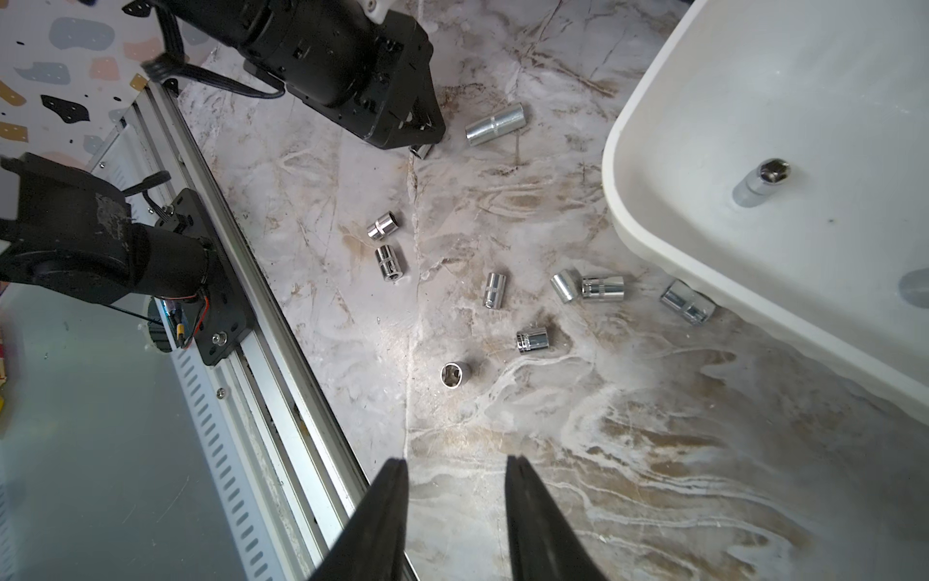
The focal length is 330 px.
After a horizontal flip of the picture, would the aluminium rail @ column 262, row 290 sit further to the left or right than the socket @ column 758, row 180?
right

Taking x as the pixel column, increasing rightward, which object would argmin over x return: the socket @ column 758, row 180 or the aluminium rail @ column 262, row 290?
the aluminium rail

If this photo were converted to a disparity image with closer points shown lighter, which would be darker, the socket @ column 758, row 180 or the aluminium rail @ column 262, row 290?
the aluminium rail

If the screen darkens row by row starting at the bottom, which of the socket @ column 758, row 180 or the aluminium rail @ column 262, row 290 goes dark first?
the aluminium rail

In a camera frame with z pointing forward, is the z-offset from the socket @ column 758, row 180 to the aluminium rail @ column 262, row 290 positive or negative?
positive

